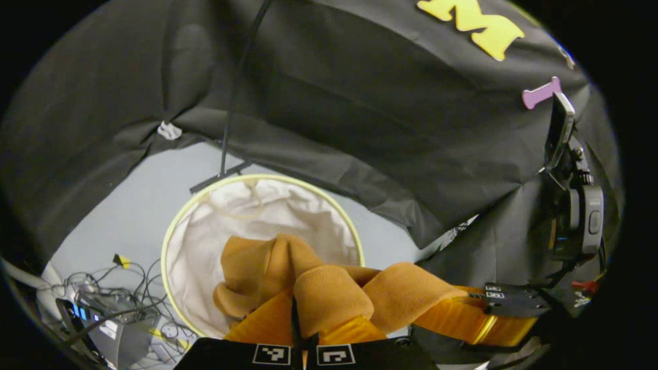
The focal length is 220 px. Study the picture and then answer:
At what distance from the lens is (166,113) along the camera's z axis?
0.752 metres

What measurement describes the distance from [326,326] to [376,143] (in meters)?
0.872

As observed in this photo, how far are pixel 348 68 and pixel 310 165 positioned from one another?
0.565 m

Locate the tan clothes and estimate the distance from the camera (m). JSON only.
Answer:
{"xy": [328, 289], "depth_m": 0.116}

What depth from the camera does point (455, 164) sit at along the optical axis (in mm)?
805

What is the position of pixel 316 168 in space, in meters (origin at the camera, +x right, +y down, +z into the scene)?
(-0.059, -0.091, 1.039)

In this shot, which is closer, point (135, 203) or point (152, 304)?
point (152, 304)

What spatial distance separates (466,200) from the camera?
87.7 centimetres

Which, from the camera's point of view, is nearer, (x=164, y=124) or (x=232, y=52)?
(x=232, y=52)

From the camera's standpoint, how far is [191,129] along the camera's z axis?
874 mm

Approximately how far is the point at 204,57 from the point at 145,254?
91.8 centimetres

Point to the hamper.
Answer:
(170, 232)

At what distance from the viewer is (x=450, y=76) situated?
1.787 ft

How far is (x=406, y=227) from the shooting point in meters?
1.160

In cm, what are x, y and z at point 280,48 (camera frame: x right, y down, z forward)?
(-14.2, -51.4, 54.7)

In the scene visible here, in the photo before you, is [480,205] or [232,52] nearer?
[232,52]

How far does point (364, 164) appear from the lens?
40.77 inches

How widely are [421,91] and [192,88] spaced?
914 millimetres

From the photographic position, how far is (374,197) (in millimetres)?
1079
